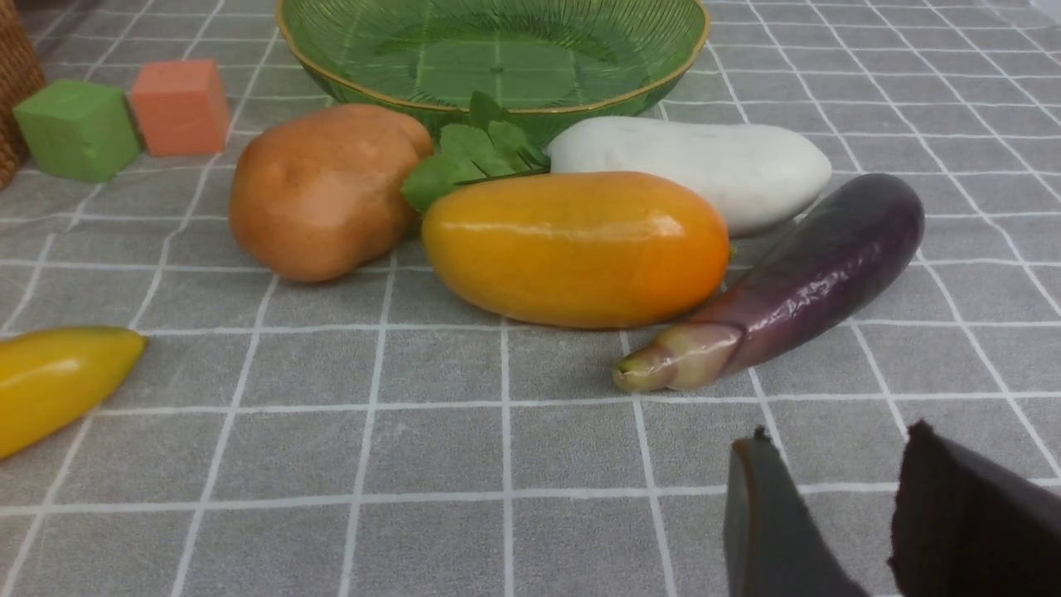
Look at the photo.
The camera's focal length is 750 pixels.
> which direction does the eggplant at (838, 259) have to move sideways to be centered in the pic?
left
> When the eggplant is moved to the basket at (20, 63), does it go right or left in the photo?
left
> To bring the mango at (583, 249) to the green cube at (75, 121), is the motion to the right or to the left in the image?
left
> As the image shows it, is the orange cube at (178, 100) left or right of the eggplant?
left
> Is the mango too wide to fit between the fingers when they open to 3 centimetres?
yes
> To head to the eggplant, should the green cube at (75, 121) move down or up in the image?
down
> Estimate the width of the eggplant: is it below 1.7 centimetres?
no
